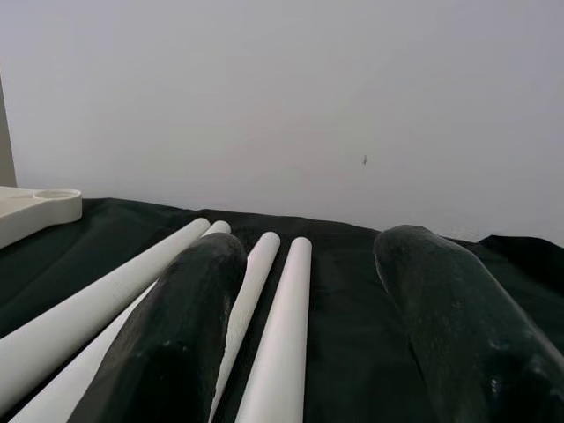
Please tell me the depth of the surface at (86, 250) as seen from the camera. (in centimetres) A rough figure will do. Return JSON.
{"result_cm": 39}
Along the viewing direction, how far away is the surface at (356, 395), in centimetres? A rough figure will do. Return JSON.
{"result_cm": 23}
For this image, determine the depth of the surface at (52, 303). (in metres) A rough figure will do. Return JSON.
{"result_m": 0.28}
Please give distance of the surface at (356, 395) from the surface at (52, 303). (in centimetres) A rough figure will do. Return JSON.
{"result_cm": 24}
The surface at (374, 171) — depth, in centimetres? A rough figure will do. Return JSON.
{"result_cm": 53}
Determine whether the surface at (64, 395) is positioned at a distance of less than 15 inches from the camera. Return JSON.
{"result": true}
